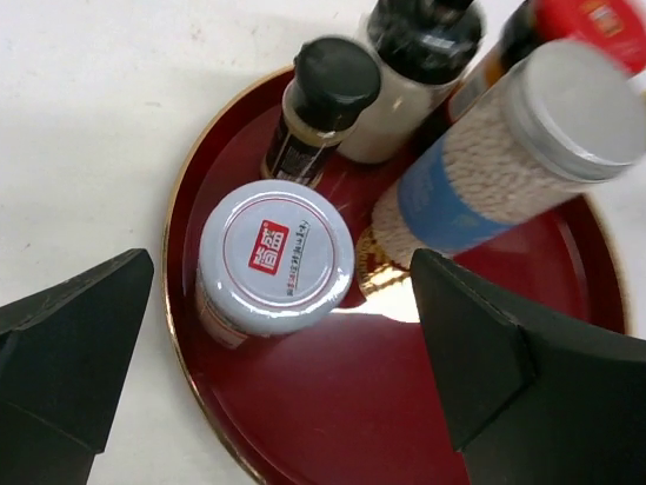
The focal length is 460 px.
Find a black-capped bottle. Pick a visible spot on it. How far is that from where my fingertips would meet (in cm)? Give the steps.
Where the fingertips would meet: pixel (279, 260), depth ~ 14.9 cm
Black-capped bottle: pixel (424, 26), depth ~ 22.3 cm
Ahead = object depth - fingertip depth = 22.3 - 14.9 = 7.4 cm
Right of the fingertips ~ 6.8 cm
Down from the fingertips ~ -10.6 cm
Total distance = sqrt(ahead**2 + right**2 + down**2) = sqrt(7.4**2 + 6.8**2 + (-10.6)**2) = 14.6 cm
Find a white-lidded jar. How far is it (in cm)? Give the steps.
Position in the image: (277, 252)
Opposite edges: (251, 184), (289, 332)
Size in the image = sqrt((289 - 251)**2 + (332 - 184)**2) = 153 px
True size ~ 6.0 cm
Distance = focal length * true size / size in the image = 460 * 6.0 / 153 = 18.0 cm
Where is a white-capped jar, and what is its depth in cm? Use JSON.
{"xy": [563, 125], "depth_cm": 16.7}
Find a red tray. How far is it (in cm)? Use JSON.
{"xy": [332, 403], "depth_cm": 25.5}
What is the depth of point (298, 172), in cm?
26.6
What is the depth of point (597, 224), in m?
0.322
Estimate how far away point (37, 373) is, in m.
0.086
